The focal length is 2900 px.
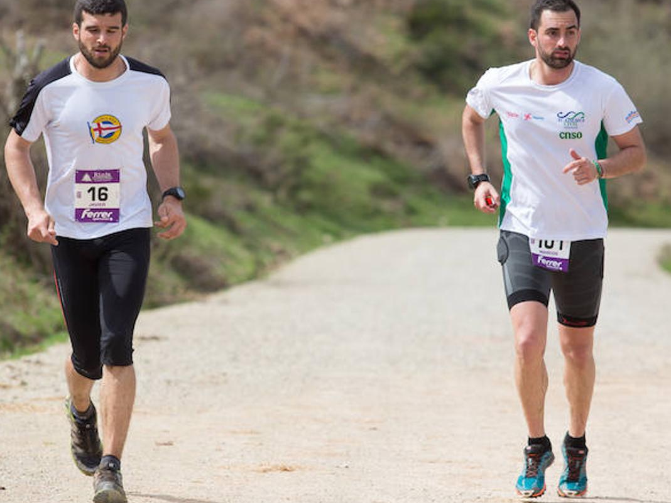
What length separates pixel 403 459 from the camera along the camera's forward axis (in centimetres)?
1654

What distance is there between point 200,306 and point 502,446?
18.7 m

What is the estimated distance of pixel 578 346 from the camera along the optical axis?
47.0 feet

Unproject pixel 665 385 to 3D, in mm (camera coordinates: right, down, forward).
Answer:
(2705, 1102, 23738)

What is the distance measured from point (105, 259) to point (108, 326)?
14.8 inches

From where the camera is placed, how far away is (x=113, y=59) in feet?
43.7

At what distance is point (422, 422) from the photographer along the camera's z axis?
771 inches

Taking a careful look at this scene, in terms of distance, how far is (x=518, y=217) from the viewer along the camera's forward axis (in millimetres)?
14094

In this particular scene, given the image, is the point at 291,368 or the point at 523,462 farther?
the point at 291,368

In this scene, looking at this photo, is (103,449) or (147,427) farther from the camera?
(147,427)

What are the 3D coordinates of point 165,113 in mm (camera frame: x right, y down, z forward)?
(-810, -659, 13838)

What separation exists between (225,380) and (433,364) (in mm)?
3052

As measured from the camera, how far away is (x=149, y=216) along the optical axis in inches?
540

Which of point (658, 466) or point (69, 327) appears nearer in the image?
point (69, 327)

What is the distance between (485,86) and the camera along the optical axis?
14.3 meters

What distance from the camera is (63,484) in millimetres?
14419

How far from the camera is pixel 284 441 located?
17643 millimetres

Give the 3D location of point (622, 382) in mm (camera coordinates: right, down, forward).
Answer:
(2402, 1092, 24210)

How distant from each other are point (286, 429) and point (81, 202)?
5535 millimetres

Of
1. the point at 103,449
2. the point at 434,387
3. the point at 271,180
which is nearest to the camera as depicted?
the point at 103,449

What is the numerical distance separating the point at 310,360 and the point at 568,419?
22.2 feet

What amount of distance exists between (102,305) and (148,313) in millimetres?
20735

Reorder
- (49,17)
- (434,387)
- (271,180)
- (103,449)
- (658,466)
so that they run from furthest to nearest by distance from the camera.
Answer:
(271,180) → (49,17) → (434,387) → (658,466) → (103,449)
